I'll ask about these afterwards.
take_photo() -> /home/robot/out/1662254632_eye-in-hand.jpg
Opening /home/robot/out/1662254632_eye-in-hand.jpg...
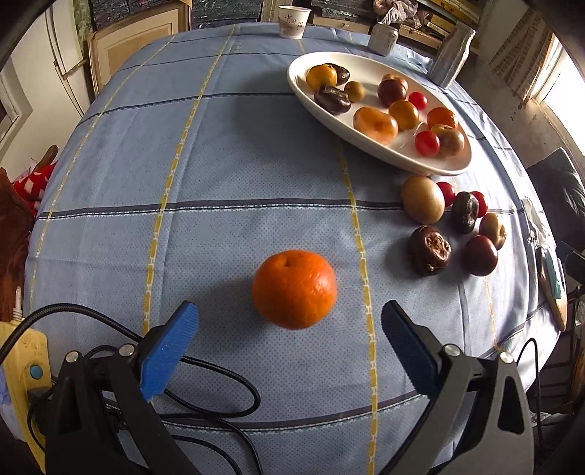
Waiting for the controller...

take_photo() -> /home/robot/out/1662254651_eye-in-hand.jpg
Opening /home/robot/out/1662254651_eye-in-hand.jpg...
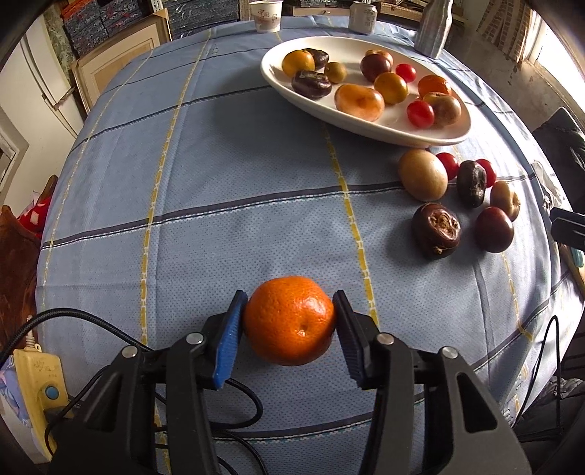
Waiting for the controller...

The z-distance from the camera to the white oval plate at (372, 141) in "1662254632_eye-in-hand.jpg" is 16.1 centimetres.
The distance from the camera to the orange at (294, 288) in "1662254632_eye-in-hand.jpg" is 10.6 centimetres.
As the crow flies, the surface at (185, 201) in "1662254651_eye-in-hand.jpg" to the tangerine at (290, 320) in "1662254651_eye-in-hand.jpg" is 12.8 centimetres.
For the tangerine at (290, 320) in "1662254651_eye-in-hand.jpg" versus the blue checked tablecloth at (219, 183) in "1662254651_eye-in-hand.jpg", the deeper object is the blue checked tablecloth.
